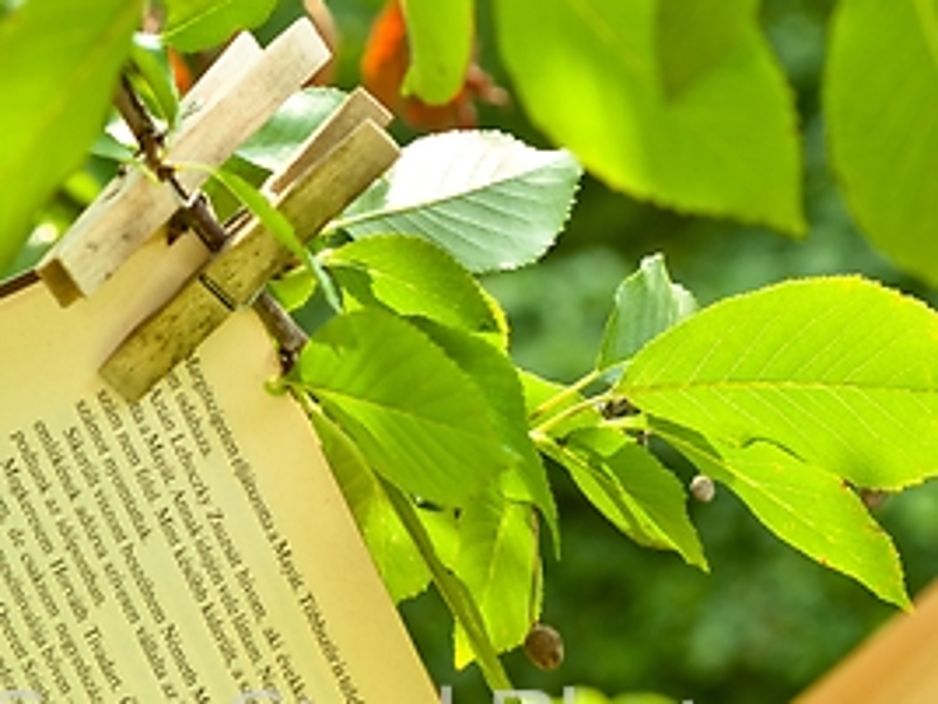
### Longest visible extent of the wooden clothespin near [250, 236] in cm? A rough figure will do. Answer in JSON.
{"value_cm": 7}

### The wooden clothespin near [250, 236] is how far from the camera in cm? A rough figure will do. Answer in JSON.
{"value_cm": 52}

